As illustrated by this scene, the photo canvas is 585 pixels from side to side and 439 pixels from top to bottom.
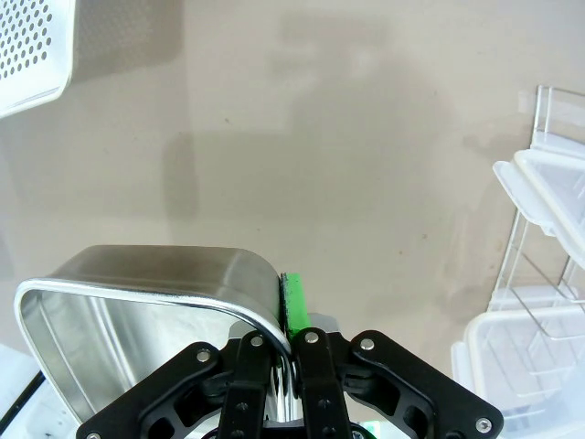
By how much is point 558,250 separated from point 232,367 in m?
0.34

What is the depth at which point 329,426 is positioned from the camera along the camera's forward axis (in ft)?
0.23

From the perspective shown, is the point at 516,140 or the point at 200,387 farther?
the point at 516,140

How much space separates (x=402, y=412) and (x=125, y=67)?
0.30 meters

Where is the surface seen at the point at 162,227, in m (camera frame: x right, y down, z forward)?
(-0.125, 0.003, 0.295)

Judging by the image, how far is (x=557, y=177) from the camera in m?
0.24

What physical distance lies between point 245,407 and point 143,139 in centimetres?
25.4

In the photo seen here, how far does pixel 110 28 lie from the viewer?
0.744 feet

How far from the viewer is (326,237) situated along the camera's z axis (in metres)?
0.28

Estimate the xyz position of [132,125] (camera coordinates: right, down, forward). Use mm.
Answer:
(-144, -87, 260)

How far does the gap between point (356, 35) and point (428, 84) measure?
0.07 m

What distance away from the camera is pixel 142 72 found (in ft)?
0.79

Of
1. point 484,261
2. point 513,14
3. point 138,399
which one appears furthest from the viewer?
point 484,261

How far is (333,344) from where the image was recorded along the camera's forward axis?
0.353 ft

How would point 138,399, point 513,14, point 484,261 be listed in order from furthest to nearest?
1. point 484,261
2. point 513,14
3. point 138,399

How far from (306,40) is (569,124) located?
24.6 cm

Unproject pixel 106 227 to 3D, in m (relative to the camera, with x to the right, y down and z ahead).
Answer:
(-0.195, 0.003, 0.306)

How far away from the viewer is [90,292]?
0.11 m

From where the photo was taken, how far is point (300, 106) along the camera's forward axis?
24.4cm

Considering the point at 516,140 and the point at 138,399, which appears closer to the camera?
the point at 138,399

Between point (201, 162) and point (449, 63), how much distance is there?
21.6 cm

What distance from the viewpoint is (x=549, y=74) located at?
207 mm

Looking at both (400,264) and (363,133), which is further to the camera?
(400,264)
